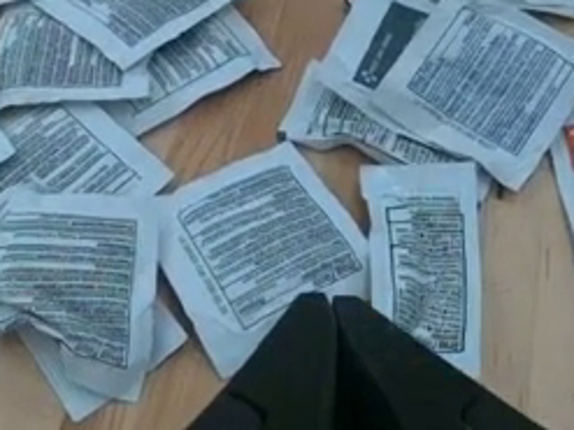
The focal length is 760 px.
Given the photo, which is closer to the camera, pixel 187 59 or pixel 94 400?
pixel 94 400

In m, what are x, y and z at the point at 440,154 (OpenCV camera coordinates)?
(0.042, -0.017, 0.209)

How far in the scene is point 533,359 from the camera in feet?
0.598

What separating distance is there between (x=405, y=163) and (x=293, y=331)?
124 millimetres

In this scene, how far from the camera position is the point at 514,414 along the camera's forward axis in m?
0.070

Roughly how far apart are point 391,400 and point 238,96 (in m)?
0.163

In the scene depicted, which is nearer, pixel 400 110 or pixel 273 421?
pixel 273 421

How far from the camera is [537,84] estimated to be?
8.32 inches

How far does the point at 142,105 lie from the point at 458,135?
3.58 inches

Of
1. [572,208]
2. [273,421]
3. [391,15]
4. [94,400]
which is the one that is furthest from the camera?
[391,15]

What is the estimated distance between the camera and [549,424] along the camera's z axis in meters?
0.174

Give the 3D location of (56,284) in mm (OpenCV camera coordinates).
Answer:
(-56, 17, 181)

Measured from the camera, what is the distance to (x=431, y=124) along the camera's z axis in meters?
0.208

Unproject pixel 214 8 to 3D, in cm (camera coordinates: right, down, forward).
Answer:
(-2.3, -6.6, 23.6)

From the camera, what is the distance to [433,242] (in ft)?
0.646

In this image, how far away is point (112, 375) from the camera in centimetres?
17.9

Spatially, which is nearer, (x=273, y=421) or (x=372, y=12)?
(x=273, y=421)

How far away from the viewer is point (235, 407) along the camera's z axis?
2.77 inches

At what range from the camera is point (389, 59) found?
0.218 m

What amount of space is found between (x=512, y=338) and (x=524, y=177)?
4.5 cm

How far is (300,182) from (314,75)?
0.035m

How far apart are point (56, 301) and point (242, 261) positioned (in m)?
0.047

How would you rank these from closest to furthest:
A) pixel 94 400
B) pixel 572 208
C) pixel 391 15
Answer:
pixel 94 400 → pixel 572 208 → pixel 391 15
